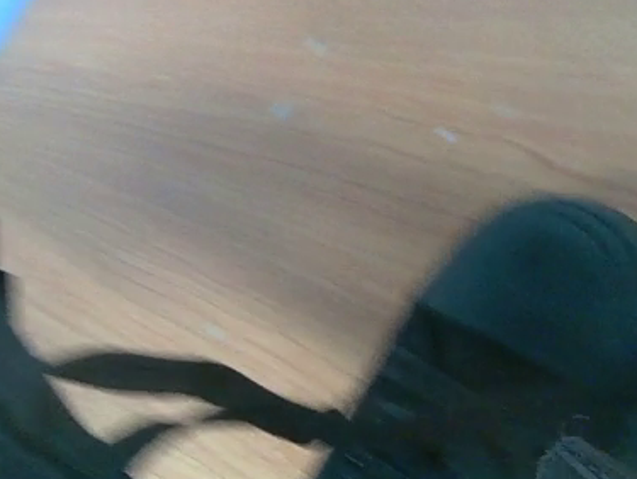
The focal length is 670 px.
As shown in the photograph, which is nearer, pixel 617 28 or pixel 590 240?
pixel 590 240

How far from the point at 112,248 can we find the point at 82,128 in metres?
0.128

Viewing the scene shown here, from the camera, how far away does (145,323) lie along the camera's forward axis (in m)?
0.342

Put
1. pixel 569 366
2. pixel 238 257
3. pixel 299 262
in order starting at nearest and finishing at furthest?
pixel 569 366, pixel 299 262, pixel 238 257

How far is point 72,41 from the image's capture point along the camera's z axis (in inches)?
21.05

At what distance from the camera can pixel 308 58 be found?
35.6 cm

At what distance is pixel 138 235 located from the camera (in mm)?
376

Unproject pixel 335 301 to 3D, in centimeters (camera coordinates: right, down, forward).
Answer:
(0.6, 2.6, 28.2)

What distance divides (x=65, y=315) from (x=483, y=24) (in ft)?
0.902

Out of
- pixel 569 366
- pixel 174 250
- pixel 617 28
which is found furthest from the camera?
pixel 174 250

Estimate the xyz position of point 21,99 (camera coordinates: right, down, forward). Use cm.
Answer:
(-25.6, -12.1, 54.6)

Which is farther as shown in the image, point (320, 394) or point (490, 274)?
point (320, 394)

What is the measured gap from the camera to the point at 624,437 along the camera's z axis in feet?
0.572

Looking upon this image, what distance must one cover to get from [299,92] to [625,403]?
0.740ft

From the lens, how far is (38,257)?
0.427 meters

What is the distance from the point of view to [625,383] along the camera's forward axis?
0.582 ft

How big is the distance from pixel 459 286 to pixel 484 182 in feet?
0.248

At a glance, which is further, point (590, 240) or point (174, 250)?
point (174, 250)

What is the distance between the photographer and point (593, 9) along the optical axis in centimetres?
27.3

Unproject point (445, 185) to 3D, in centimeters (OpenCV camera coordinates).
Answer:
(5.0, -2.2, 27.6)

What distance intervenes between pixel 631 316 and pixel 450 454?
2.29 inches

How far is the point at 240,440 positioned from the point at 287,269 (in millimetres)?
78

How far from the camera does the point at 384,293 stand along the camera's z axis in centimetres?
27.1
